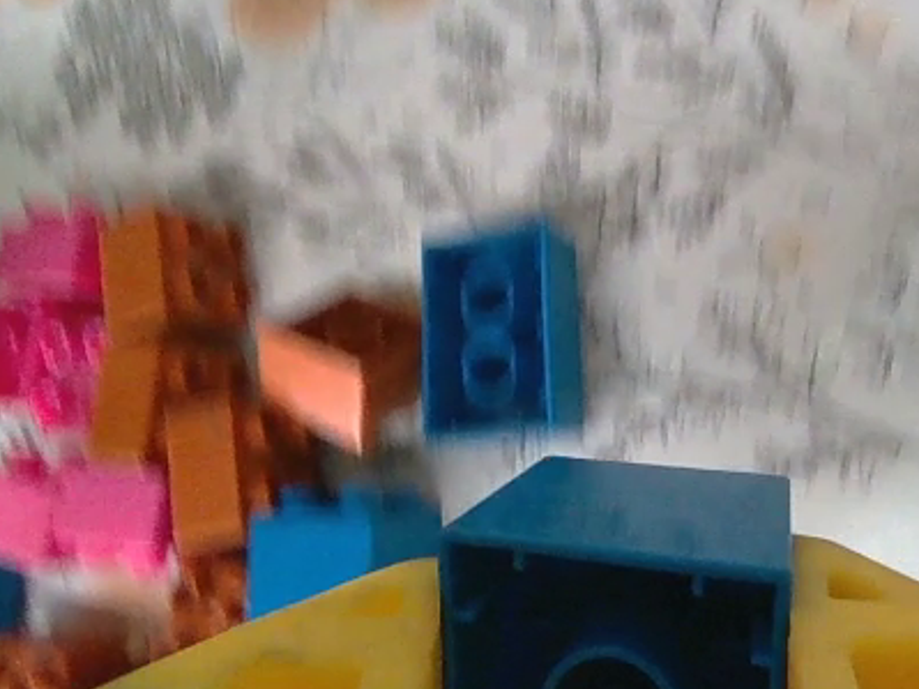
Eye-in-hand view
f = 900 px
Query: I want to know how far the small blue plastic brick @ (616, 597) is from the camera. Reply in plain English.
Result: The camera is separated from the small blue plastic brick @ (616, 597) by 8 centimeters.
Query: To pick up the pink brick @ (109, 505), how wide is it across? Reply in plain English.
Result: A gripper closing on the pink brick @ (109, 505) needs an opening of about 2 centimeters.
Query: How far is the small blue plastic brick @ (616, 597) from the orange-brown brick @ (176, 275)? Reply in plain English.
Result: The small blue plastic brick @ (616, 597) and the orange-brown brick @ (176, 275) sit about 18 centimeters from each other.
